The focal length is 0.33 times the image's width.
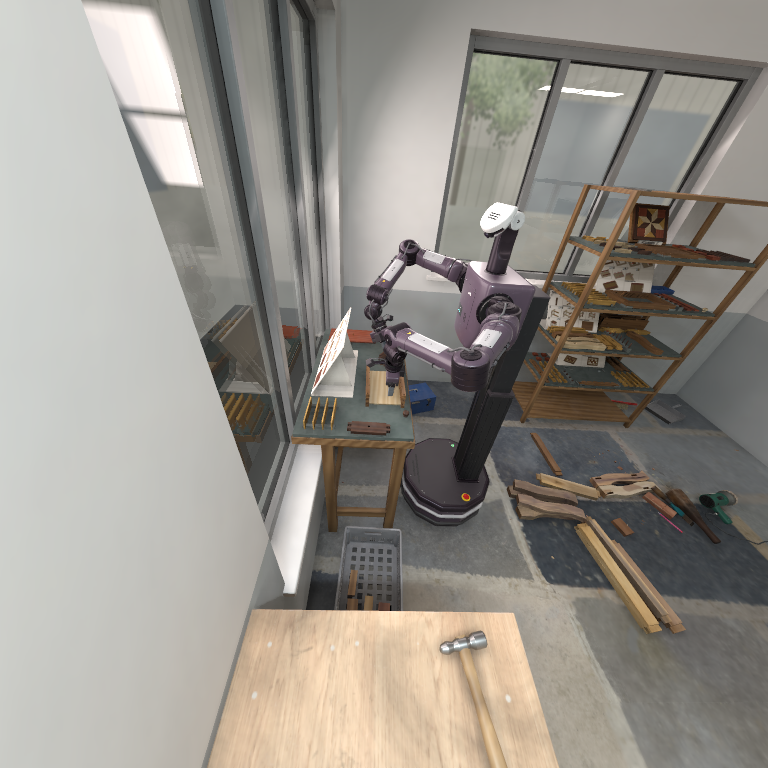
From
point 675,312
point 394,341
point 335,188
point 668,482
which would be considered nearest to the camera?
point 394,341

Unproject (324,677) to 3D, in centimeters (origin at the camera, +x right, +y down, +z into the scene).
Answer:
(-12.1, 59.5, 59.4)

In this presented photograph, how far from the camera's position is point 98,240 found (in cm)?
25.8

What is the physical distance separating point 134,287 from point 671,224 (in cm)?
322.5

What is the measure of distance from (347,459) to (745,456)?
325.6cm

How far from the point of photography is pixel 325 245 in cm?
190.6

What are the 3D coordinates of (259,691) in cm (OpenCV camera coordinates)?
(-24.3, 60.1, 57.2)

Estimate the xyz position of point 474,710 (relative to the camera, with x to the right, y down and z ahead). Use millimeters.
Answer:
(177, 639, 573)

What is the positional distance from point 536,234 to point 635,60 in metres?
2.129

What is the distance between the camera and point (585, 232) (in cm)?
220.3

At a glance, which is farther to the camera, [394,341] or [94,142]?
[394,341]

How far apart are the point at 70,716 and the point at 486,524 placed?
186.9 centimetres

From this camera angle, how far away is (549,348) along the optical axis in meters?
2.715

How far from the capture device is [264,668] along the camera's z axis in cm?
59.8

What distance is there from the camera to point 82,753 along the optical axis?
269 mm

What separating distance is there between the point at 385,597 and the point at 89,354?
5.337ft

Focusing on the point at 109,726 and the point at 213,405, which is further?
the point at 213,405

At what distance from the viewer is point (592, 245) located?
6.089ft

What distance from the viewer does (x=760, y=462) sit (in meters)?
2.371

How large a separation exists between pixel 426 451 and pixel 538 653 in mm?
1052

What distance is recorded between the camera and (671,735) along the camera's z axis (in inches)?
45.58

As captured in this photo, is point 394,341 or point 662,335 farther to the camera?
point 662,335

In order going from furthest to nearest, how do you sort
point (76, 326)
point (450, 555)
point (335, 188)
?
point (335, 188), point (450, 555), point (76, 326)
